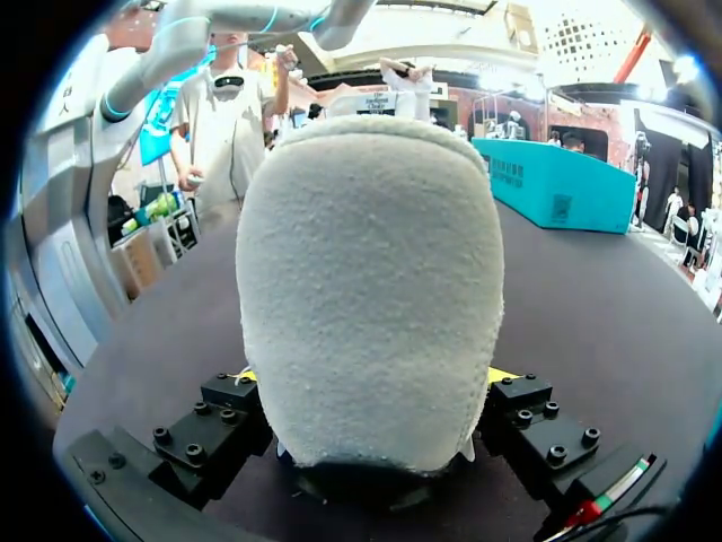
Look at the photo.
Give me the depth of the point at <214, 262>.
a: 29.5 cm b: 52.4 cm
a
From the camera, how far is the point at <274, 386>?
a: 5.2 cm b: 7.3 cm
a
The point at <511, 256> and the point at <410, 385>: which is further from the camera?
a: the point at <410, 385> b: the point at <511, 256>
b
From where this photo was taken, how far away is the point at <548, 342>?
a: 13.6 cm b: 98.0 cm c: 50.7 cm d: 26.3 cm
a
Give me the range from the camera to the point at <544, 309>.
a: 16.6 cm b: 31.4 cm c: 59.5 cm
a
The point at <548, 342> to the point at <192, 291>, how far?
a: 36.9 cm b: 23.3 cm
a
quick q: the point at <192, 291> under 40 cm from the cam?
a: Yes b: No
a
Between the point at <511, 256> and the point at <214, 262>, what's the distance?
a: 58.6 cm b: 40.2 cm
b
